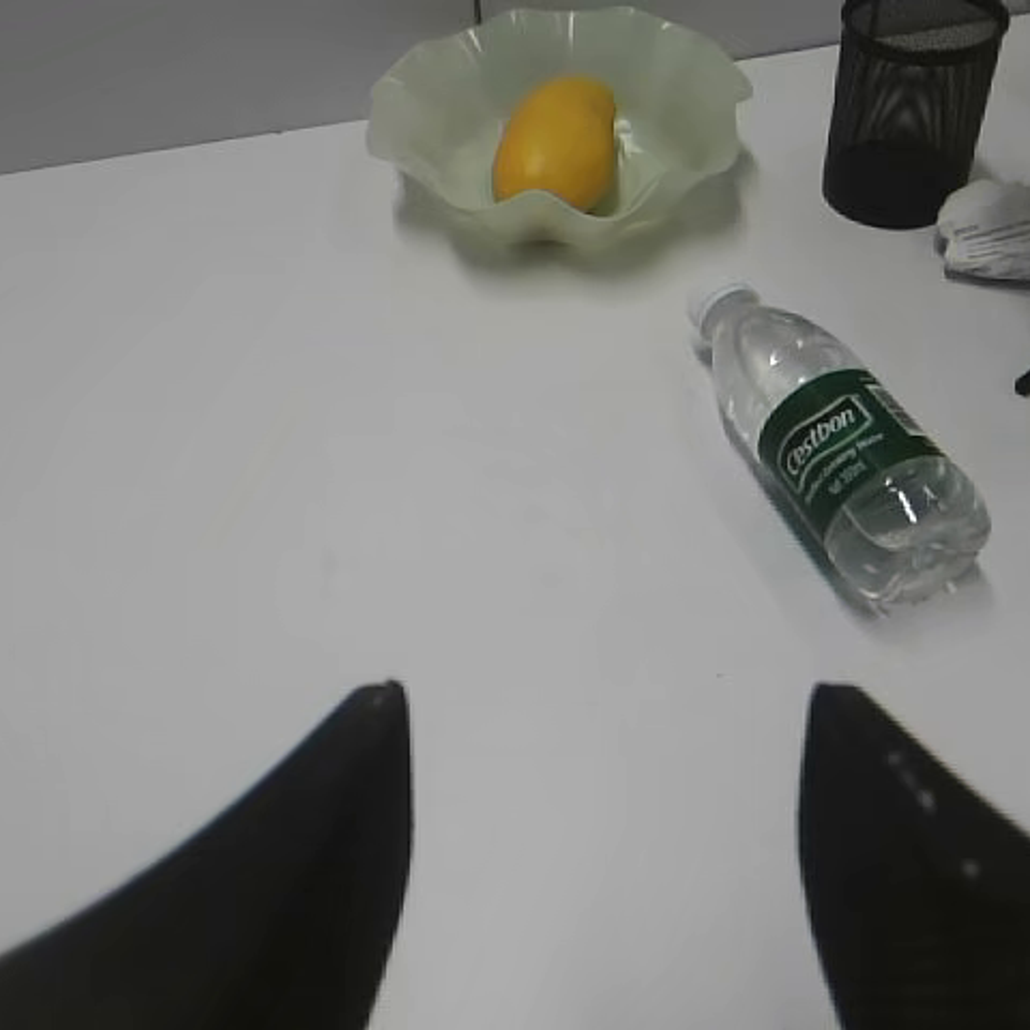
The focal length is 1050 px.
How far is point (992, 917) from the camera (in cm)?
7.4
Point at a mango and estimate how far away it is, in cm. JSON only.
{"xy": [554, 144], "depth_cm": 56.1}
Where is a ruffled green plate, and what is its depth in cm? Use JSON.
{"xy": [432, 110], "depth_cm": 62.5}
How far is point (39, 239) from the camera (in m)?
0.61
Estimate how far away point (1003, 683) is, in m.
0.39
